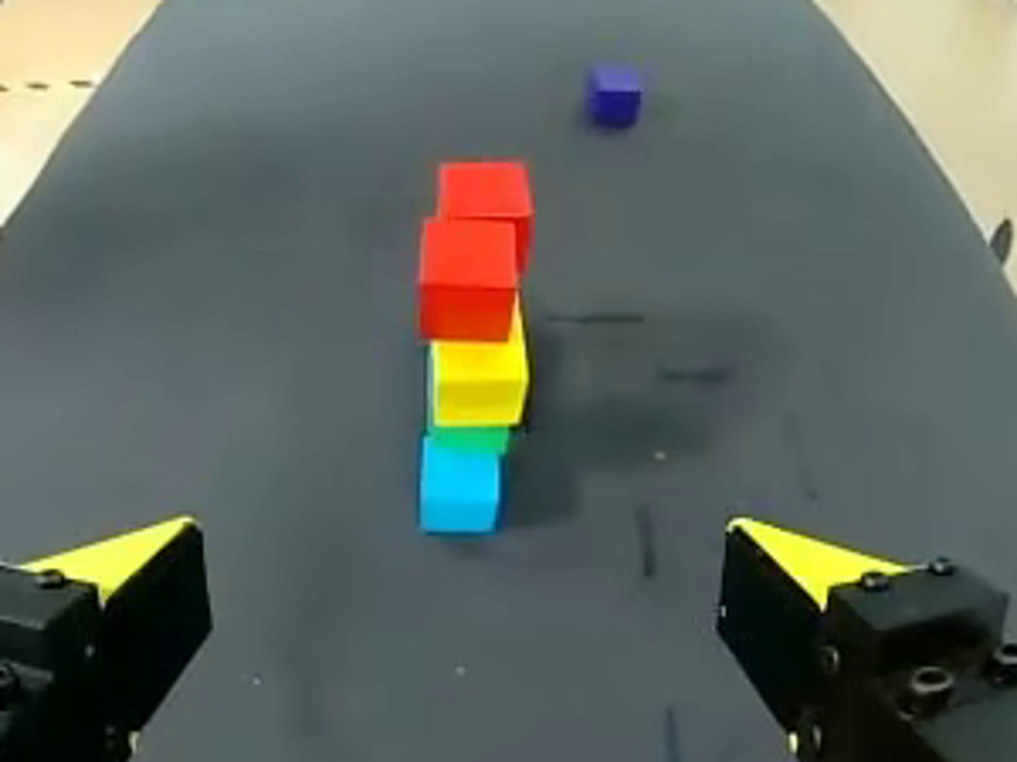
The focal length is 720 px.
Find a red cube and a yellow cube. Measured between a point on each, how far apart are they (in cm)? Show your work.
Red cube: at (462, 272), depth ≈ 22.6 cm
Yellow cube: at (479, 381), depth ≈ 23.5 cm
Offset across the image ≈ 3.6 cm
Depth offset = 23.5 - 22.6 = 0.9 cm
Straight-line distance = √(offset across the image² + depth offset²) = √(3.6² + 0.9²) = 3.7 cm
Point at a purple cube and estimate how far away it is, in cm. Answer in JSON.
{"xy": [615, 86], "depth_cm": 47.6}
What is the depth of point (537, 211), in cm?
42.4
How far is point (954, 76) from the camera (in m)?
2.345
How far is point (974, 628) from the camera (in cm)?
6.0
